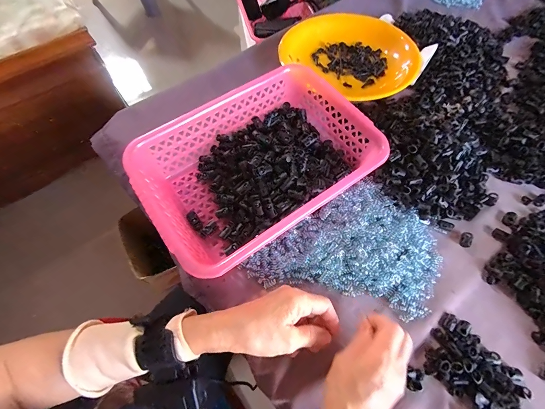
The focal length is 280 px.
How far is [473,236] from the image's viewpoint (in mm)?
399

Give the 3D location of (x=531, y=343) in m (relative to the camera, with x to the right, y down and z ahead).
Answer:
(0.317, 0.171, 0.347)

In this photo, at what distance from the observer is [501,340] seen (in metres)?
0.346

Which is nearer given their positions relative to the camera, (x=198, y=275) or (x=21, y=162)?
(x=198, y=275)

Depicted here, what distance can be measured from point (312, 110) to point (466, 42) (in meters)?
0.347

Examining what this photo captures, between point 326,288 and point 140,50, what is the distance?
183.0 centimetres

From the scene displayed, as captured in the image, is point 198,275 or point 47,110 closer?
point 198,275

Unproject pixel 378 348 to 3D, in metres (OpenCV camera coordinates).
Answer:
(0.102, 0.139, 0.273)

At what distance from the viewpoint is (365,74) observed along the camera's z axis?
51.9 cm

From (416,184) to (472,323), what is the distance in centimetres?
18.7

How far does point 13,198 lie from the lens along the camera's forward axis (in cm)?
88.5

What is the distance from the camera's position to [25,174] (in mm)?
856

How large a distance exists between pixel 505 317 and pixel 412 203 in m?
0.181

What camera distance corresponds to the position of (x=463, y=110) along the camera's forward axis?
469 mm

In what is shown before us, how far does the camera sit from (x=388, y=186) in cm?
39.9

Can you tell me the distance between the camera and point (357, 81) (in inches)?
20.30

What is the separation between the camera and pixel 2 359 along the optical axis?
0.258 metres

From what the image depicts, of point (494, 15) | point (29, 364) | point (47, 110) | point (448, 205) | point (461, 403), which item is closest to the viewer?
point (29, 364)

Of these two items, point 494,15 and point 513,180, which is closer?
point 513,180

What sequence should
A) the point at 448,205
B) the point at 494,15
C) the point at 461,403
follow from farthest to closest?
the point at 494,15 > the point at 448,205 > the point at 461,403

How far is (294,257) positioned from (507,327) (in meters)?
0.279

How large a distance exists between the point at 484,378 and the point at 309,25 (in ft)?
1.977

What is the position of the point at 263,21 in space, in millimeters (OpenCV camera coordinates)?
(-31, -594, 921)
